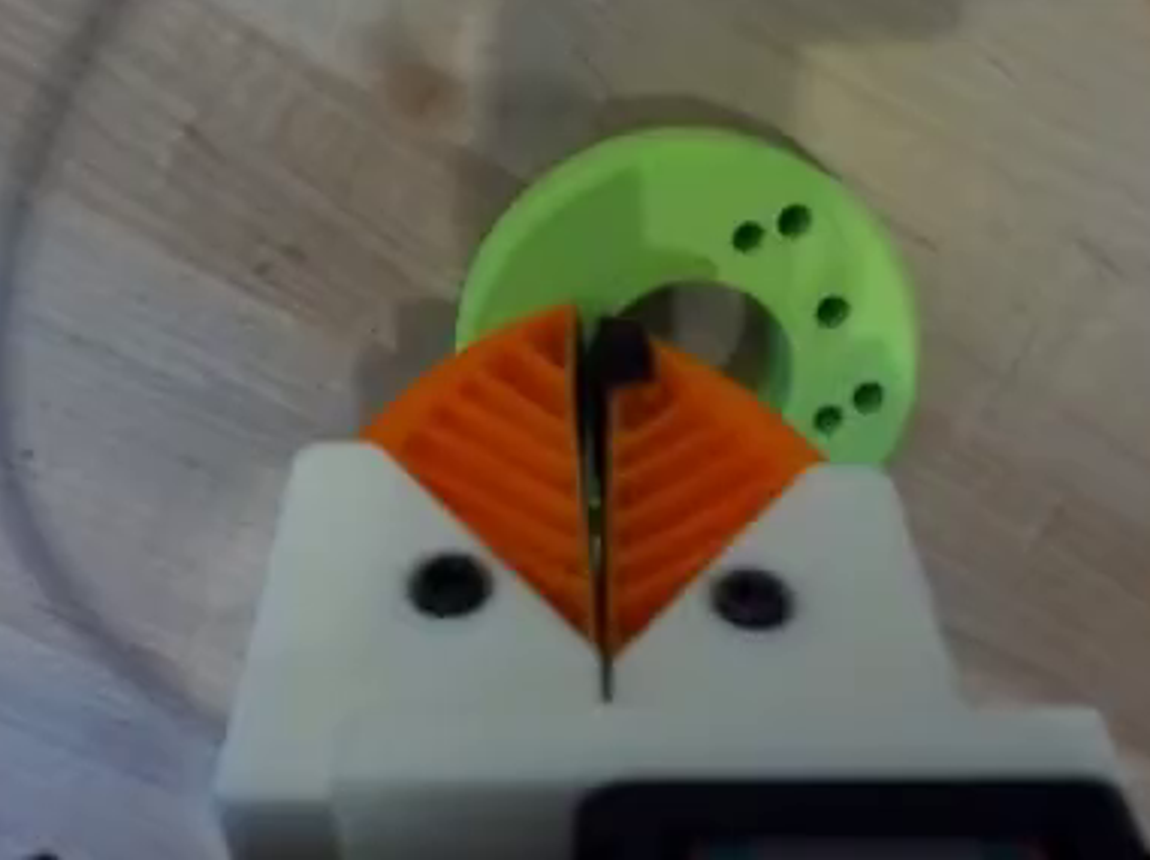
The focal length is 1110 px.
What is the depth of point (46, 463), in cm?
21.9
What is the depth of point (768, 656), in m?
0.13
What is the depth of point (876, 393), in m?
0.20
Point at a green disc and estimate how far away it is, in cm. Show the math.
Pixel: (810, 294)
Opposite edges: (504, 211), (914, 334)
Size in pixels = √((914 - 504)² + (334 - 211)²) = 428 px
True size ≈ 7.6 cm
Depth = focal length × true size / size in pixels = 1110 × 7.6 / 428 = 19.7 cm
